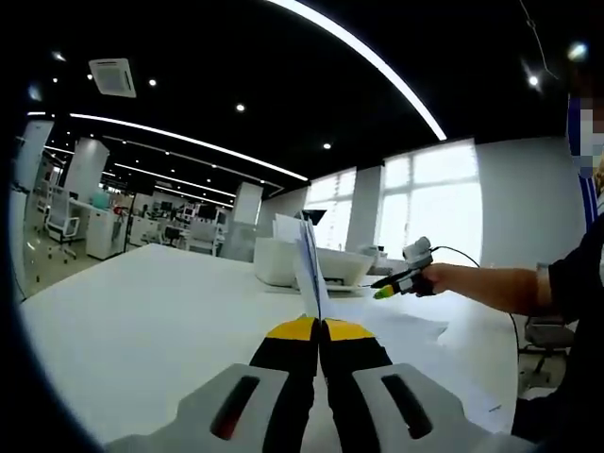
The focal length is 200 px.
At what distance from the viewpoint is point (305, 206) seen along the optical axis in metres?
5.251

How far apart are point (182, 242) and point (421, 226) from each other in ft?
12.427

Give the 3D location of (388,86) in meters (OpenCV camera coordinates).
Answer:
(0.922, -1.782, 1.953)

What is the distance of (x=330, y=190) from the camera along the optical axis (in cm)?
453.3

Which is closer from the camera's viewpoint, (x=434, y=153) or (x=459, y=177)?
(x=459, y=177)

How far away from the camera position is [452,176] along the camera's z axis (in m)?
2.240

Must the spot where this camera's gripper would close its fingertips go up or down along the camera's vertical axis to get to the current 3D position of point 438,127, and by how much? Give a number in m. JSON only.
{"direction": "up", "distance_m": 1.283}

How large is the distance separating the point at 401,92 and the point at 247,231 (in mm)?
2012

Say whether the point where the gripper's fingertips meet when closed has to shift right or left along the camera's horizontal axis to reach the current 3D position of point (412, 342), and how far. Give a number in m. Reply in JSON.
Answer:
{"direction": "right", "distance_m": 0.172}

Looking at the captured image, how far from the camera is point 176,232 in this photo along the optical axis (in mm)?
3817

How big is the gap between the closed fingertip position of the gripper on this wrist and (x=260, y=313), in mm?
261

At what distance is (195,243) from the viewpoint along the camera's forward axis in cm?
267.3

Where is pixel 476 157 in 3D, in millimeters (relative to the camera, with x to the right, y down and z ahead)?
(2187, -941, 1934)

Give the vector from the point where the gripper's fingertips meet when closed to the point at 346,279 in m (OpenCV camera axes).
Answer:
(0.130, 0.171, 0.670)

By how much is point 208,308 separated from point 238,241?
1.120 meters

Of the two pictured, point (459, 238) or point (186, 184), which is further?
point (186, 184)

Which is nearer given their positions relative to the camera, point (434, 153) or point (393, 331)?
point (393, 331)

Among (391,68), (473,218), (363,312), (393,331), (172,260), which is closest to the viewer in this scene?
(393,331)

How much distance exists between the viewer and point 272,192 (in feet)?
21.020

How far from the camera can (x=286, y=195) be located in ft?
20.734

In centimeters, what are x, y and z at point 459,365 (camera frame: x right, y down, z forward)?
(19.8, 19.3, 16.7)

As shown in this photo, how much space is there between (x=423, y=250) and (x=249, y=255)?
114.7cm

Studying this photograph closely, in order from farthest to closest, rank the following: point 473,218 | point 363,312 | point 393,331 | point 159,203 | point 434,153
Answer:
point 159,203, point 434,153, point 473,218, point 363,312, point 393,331

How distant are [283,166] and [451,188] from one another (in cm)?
390.1

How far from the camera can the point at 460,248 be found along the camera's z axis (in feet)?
6.580

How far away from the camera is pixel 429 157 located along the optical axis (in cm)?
259.0

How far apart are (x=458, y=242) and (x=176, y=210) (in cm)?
728.6
